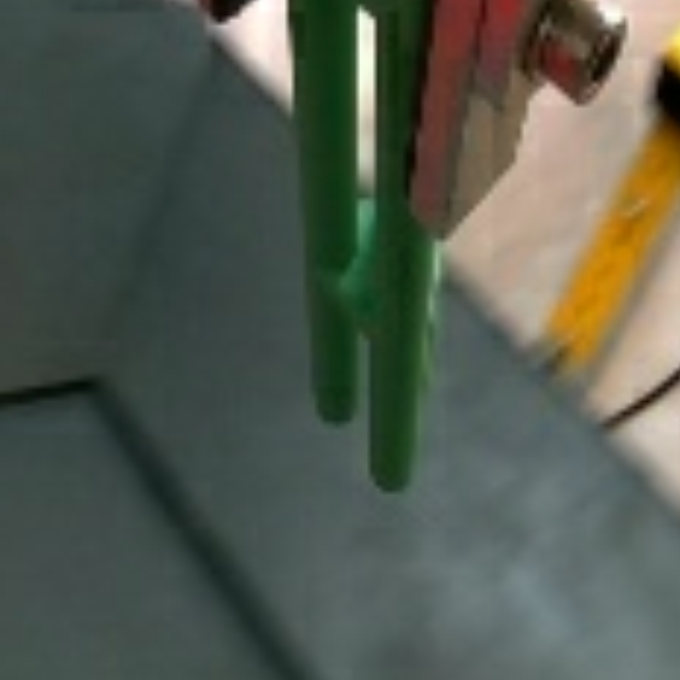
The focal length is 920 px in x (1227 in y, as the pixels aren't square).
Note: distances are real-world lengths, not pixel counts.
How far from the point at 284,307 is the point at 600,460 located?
0.674 feet

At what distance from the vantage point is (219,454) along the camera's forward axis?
0.56m

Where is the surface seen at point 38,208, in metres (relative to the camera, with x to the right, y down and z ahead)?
(-0.185, -0.061, 0.550)

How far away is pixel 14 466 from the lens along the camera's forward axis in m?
0.51

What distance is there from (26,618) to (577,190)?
16.93 inches

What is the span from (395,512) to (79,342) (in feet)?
0.70

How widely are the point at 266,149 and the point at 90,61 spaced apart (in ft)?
0.43

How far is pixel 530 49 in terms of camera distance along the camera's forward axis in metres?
0.12

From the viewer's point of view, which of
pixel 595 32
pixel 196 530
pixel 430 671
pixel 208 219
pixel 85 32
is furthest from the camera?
pixel 208 219

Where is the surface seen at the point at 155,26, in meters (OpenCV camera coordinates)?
(-0.132, -0.168, 0.640)

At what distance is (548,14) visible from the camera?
11.4cm

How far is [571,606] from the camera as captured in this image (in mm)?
516

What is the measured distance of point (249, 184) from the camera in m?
0.64

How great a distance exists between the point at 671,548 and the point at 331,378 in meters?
0.37

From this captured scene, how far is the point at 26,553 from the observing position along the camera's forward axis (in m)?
0.47

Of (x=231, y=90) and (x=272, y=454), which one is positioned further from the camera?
(x=231, y=90)

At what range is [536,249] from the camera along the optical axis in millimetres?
673

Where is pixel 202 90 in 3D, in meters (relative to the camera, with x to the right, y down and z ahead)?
(-0.103, -0.140, 0.673)

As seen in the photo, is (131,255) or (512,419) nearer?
(512,419)

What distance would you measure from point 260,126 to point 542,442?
0.26 metres

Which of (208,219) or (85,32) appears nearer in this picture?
(85,32)

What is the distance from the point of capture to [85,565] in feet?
1.59

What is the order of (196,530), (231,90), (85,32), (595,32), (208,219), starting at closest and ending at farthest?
(595,32) < (196,530) < (85,32) < (208,219) < (231,90)
